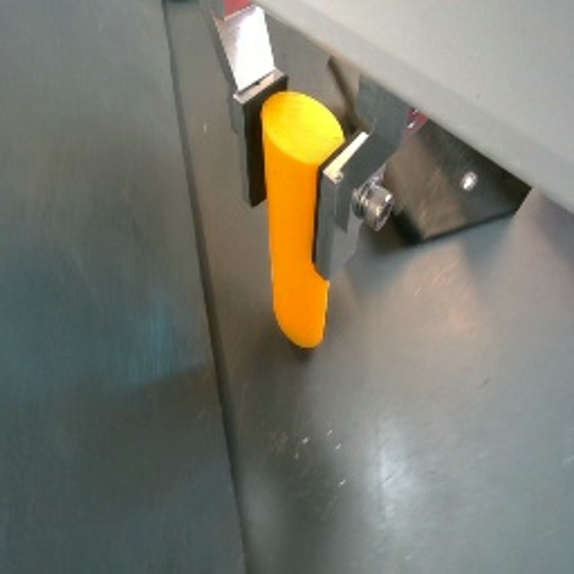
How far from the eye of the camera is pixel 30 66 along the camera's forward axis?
0.635 feet

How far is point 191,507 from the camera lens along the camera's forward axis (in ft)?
0.490

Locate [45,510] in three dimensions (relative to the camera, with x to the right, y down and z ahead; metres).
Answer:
(-0.077, 0.055, 0.114)

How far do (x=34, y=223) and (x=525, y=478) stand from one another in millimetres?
256

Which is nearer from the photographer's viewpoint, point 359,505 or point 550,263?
point 359,505

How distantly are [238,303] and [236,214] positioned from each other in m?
0.056

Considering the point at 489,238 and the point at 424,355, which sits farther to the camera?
the point at 489,238

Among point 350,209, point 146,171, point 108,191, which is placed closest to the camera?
point 350,209

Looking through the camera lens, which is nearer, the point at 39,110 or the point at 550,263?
the point at 39,110

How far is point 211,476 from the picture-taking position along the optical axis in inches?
6.40

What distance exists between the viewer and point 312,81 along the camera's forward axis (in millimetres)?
314

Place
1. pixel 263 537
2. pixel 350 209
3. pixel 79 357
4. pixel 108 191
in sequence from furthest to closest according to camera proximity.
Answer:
pixel 108 191 → pixel 263 537 → pixel 79 357 → pixel 350 209

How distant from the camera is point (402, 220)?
0.245 metres

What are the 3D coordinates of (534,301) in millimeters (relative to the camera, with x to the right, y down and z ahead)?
(162, 7, 221)

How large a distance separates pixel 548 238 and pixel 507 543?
159 millimetres

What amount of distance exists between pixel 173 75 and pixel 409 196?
22.4cm

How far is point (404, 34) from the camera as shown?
68 millimetres

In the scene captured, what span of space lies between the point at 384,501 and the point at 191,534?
0.095 meters

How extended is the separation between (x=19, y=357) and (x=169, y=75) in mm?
232

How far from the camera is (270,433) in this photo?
0.190m

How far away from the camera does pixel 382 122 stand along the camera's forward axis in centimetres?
10.2

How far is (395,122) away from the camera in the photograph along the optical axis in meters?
0.099

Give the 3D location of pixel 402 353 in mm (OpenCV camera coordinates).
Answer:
(73, 30, 208)
